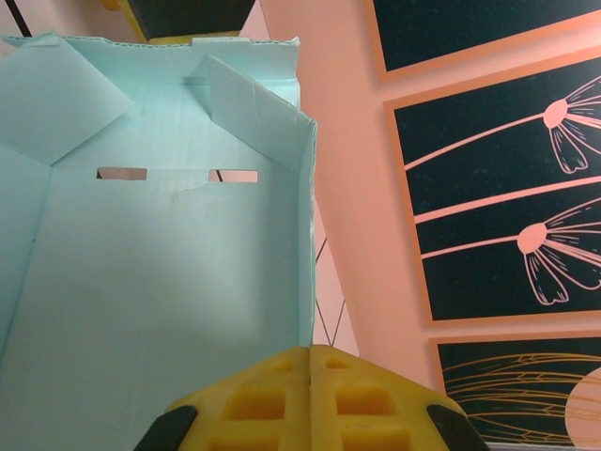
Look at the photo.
(1) Taking depth into account, what's the distance between the spot at x=403, y=59 and the upright box wall at x=169, y=263?
(A) 378 millimetres
(B) 213 millimetres
Solution: A
(2) the camera and the upright box wall at x=169, y=263 less than 80 millimetres apart?
(A) No
(B) Yes
Solution: A
(3) How far off is the spot at x=521, y=38 from whoever took this picture?
(A) 379 millimetres
(B) 734 millimetres
(C) 195 millimetres
Solution: A
(4) Now find how far the spot at x=437, y=162 is from the spot at x=565, y=59.
(A) 240 millimetres
(B) 363 millimetres
(C) 104 millimetres
(D) 158 millimetres
Solution: D
